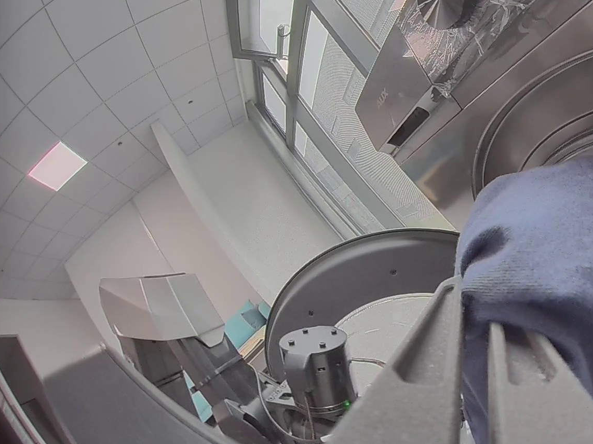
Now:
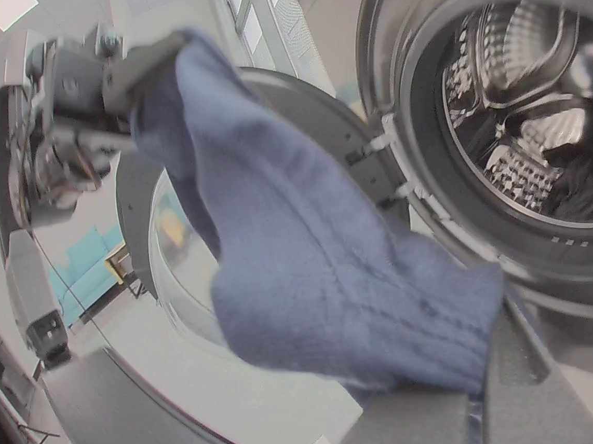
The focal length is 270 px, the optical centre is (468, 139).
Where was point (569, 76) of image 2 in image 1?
out of view
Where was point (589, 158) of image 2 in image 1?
out of view
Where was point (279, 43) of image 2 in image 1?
[334, 150]
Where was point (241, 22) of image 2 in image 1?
[291, 138]
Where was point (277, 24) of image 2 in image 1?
[326, 134]
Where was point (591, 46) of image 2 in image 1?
out of view
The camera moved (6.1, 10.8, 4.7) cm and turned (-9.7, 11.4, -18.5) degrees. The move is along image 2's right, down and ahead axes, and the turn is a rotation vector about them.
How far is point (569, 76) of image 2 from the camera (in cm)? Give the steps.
Match in image 1: out of view, so can't triangulate
Depth ~ 45.9 cm
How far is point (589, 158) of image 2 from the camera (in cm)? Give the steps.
Match in image 1: out of view, so can't triangulate
Depth ~ 42.4 cm
